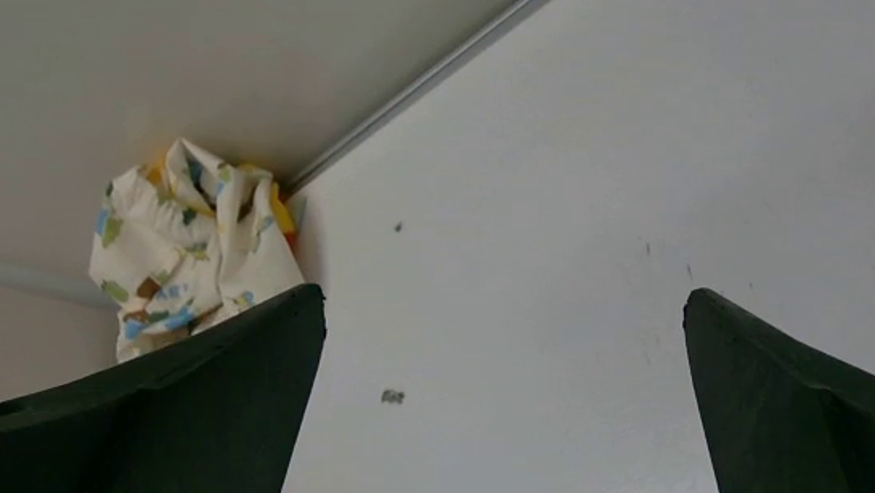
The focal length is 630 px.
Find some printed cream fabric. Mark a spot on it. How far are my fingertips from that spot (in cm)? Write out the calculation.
Where the fingertips would meet: pixel (501, 302), depth: about 14.9 cm
Printed cream fabric: pixel (193, 230), depth: about 71.2 cm
Forward = object depth - fingertip depth = 71.2 - 14.9 = 56.3 cm
Right of the fingertips: about -37.3 cm
Down from the fingertips: about -0.9 cm
Total distance = sqrt(forward^2 + right^2 + down^2) = sqrt(56.3^2 + (-37.3)^2 + (-0.9)^2) = 67.5 cm
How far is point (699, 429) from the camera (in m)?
0.382
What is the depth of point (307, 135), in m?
0.764
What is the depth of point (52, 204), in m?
0.770
